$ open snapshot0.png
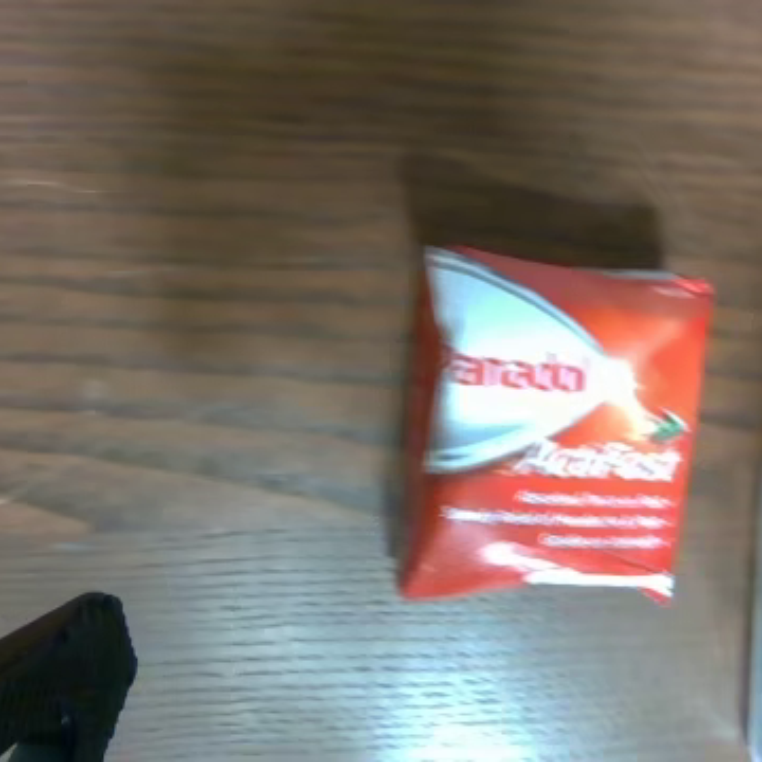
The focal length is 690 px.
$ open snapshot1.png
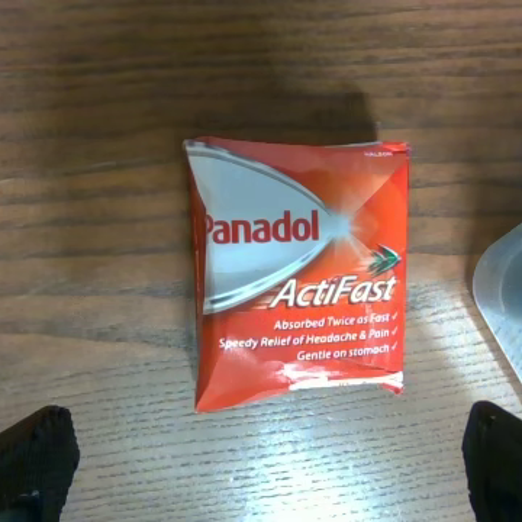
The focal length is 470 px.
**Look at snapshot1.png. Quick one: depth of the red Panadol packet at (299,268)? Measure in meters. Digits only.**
0.141

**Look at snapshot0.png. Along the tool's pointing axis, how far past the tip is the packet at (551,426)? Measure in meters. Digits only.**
0.067

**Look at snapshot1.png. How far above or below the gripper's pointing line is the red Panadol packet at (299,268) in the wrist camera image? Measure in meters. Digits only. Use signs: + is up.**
+0.008

